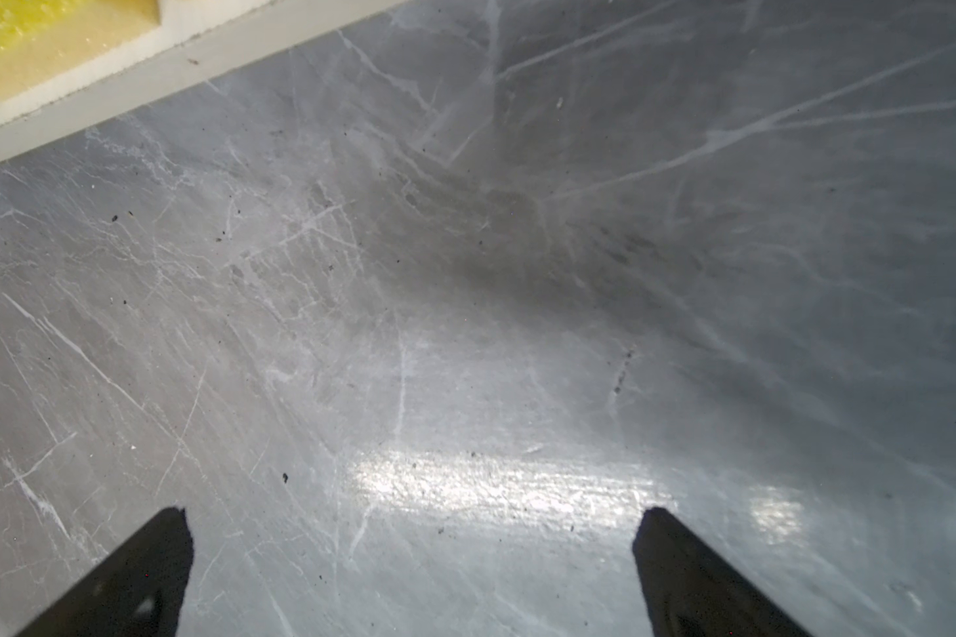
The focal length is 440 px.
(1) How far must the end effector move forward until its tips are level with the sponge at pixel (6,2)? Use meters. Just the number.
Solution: 0.044
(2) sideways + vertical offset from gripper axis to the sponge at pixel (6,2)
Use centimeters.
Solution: left 8.3, up 9.4
